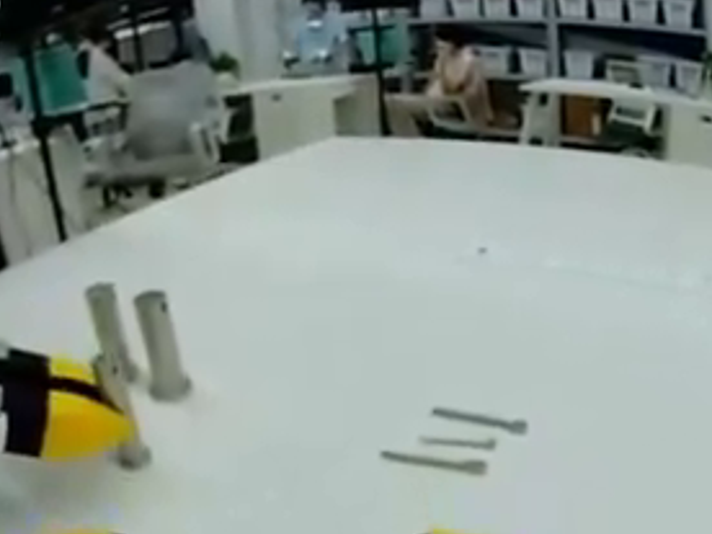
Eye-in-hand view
Question: At what distance from the camera does the surface at column 187, row 367 appear?
A: 13 inches
B: 8 inches
C: 37 inches
D: 22 inches
Answer: A: 13 inches

Question: What's the distance between the cotter pins at pixel column 486, row 445 and the surface at column 65, row 83?
A: 210 inches
B: 348 inches
C: 76 inches
D: 126 inches
Answer: C: 76 inches

Question: When you look at this picture and think about how far things are from the camera, which would you say is nearer, the surface at column 416, row 109 or the cotter pins at pixel column 486, row 445?
A: the cotter pins at pixel column 486, row 445
B: the surface at column 416, row 109
Answer: A: the cotter pins at pixel column 486, row 445

Question: Find the distance between the surface at column 65, row 83 and the camera.
A: 14 inches
B: 66 inches
C: 30 inches
D: 144 inches
Answer: B: 66 inches

Question: Say how far the surface at column 416, row 109 is from the surface at column 158, row 406.
A: 171 inches
B: 257 inches
Answer: A: 171 inches

Question: Depth estimate for the surface at column 158, row 406, please.
A: 25 inches
B: 12 inches
C: 52 inches
D: 6 inches
Answer: B: 12 inches

Question: depth from camera for the surface at column 563, row 248
A: 29 inches
B: 20 inches
C: 14 inches
Answer: B: 20 inches

